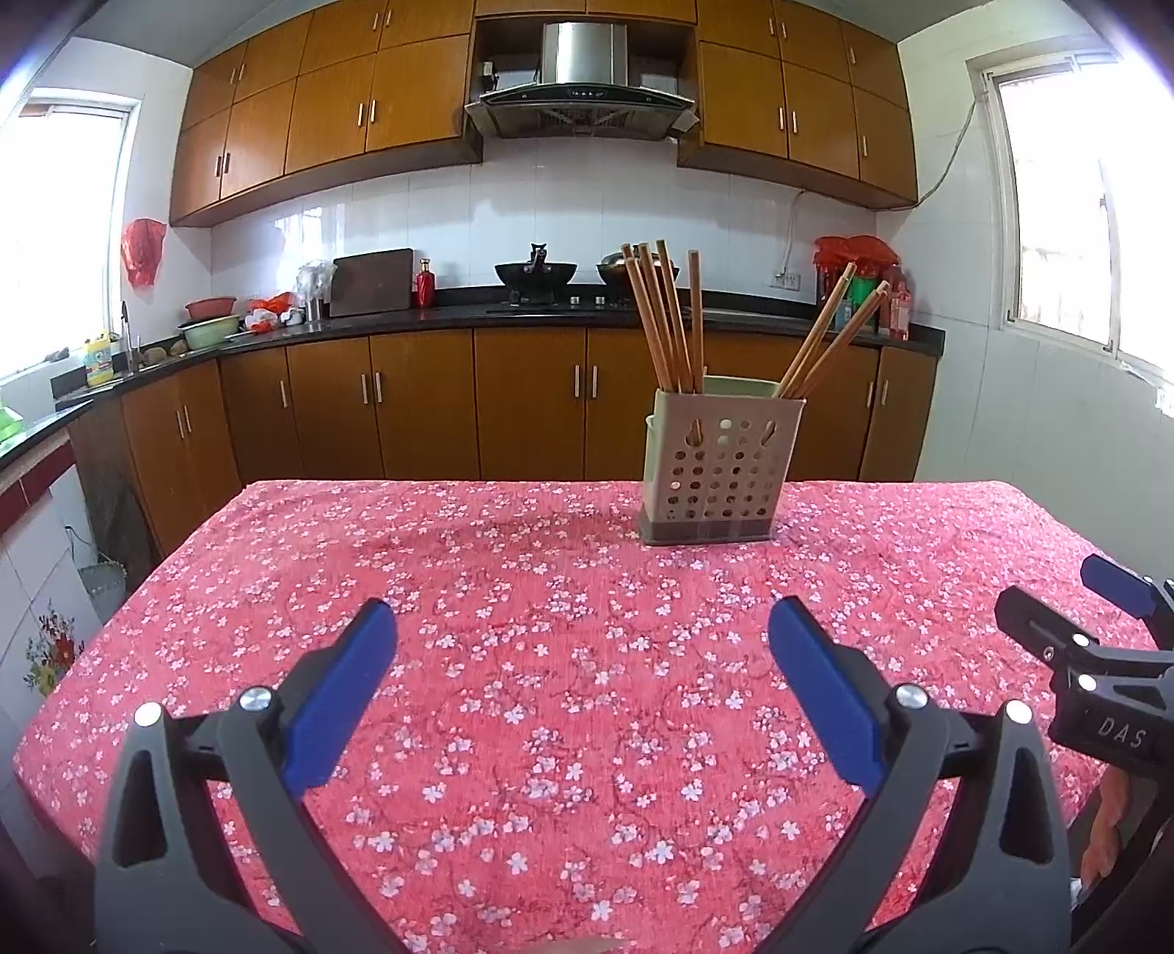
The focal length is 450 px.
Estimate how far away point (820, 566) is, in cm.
34.5
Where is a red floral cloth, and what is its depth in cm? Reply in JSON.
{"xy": [580, 746], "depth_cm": 19.8}
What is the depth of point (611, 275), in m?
1.481
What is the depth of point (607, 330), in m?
1.347
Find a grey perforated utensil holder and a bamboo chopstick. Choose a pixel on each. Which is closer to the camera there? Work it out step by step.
Grey perforated utensil holder: at (719, 448), depth ≈ 34.5 cm
Bamboo chopstick: at (878, 296), depth ≈ 25.9 cm
Comparison: 25.9 < 34.5
Closer: bamboo chopstick
